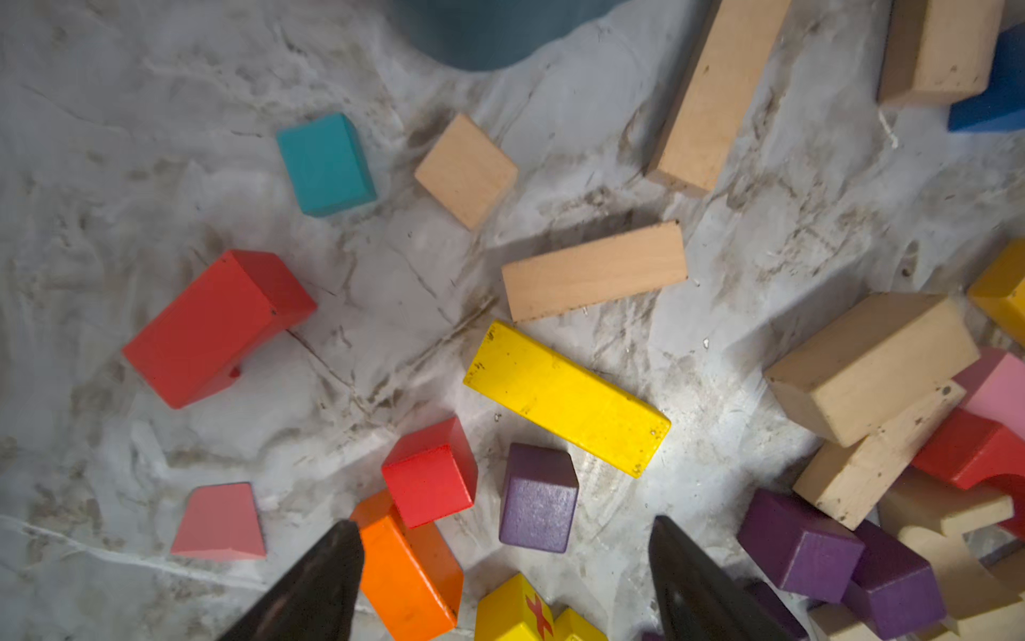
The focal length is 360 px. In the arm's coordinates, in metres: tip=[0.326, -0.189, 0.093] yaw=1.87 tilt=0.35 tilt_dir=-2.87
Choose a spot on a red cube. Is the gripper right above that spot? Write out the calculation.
Red cube: at (428, 468)
Spot straight below the gripper: (505, 422)
Error right in the image ≈ -0.032 m
Error up in the image ≈ -0.009 m
Image right, in the arm's axes = (cos(yaw), sin(yaw)) = (cos(1.87), sin(1.87)) = (-0.295, 0.956)
Image up, in the arm's axes = (-sin(yaw), cos(yaw)) = (-0.956, -0.295)
Move = error right · image right + error up · image up = -0.032 · (-0.295, 0.956) + (-0.009) · (-0.956, -0.295) = (0.018, -0.028) m
Goal = tip + move = (0.326, -0.189) + (0.018, -0.028) = (0.344, -0.217) m
Length of the move = √(0.018² + (-0.028)²) = 0.033 m
Lined up (within 0.02 m)? 0.033 ≥ 0.02, so no
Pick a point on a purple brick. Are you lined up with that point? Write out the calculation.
Purple brick: at (538, 503)
Spot straight below the gripper: (505, 422)
Error right in the image ≈ 0.013 m
Error up in the image ≈ -0.023 m
Image right, in the arm's axes = (cos(yaw), sin(yaw)) = (cos(1.87), sin(1.87)) = (-0.295, 0.956)
Image up, in the arm's axes = (-sin(yaw), cos(yaw)) = (-0.956, -0.295)
Move = error right · image right + error up · image up = 0.013 · (-0.295, 0.956) + (-0.023) · (-0.956, -0.295) = (0.018, 0.019) m
Goal = tip + move = (0.326, -0.189) + (0.018, 0.019) = (0.344, -0.170) m
Length of the move = √(0.018² + 0.019²) = 0.026 m
Lined up (within 0.02 m)? 0.026 ≥ 0.02, so no
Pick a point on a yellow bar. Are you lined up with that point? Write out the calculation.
Yellow bar: at (518, 372)
Spot straight below the gripper: (505, 422)
Error right in the image ≈ 0.005 m
Error up in the image ≈ 0.027 m
Image right, in the arm's axes = (cos(yaw), sin(yaw)) = (cos(1.87), sin(1.87)) = (-0.295, 0.956)
Image up, in the arm's axes = (-sin(yaw), cos(yaw)) = (-0.956, -0.295)
Move = error right · image right + error up · image up = 0.005 · (-0.295, 0.956) + 0.027 · (-0.956, -0.295) = (-0.027, -0.003) m
Goal = tip + move = (0.326, -0.189) + (-0.027, -0.003) = (0.299, -0.192) m
Length of the move = √((-0.027)² + (-0.003)²) = 0.027 m
Lined up (within 0.02 m)? 0.027 ≥ 0.02, so no
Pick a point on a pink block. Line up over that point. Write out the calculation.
Pink block: at (219, 530)
Spot straight below the gripper: (505, 422)
Error right in the image ≈ -0.138 m
Error up in the image ≈ -0.048 m
Image right, in the arm's axes = (cos(yaw), sin(yaw)) = (cos(1.87), sin(1.87)) = (-0.295, 0.956)
Image up, in the arm's axes = (-sin(yaw), cos(yaw)) = (-0.956, -0.295)
Move = error right · image right + error up · image up = -0.138 · (-0.295, 0.956) + (-0.048) · (-0.956, -0.295) = (0.087, -0.118) m
Goal = tip + move = (0.326, -0.189) + (0.087, -0.118) = (0.413, -0.307) m
Length of the move = √(0.087² + (-0.118)²) = 0.147 m
Already lined up (within 0.02 m)? 0.147 ≥ 0.02, so no
